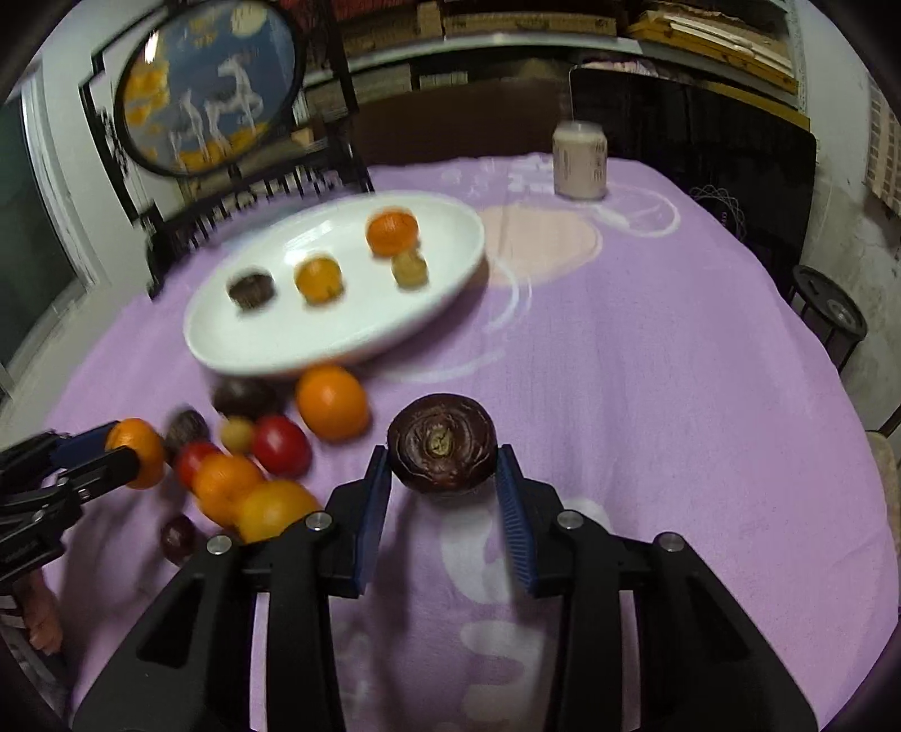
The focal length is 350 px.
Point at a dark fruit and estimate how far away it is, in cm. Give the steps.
Location: (442, 443)
Edges: (388, 444), (496, 441)
Size in the image = √((496 - 388)² + (444 - 441)²) = 108 px
Physical size ≈ 3.9 cm
Depth = focal length × physical size / size in the image = 350 × 3.9 / 108 = 12.6 cm
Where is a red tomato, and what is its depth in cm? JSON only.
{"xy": [282, 451], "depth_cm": 15.0}
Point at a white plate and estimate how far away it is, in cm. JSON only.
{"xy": [282, 337], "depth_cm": 23.3}
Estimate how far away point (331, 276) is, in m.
0.240
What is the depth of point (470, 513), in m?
0.137
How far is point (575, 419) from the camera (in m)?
0.157
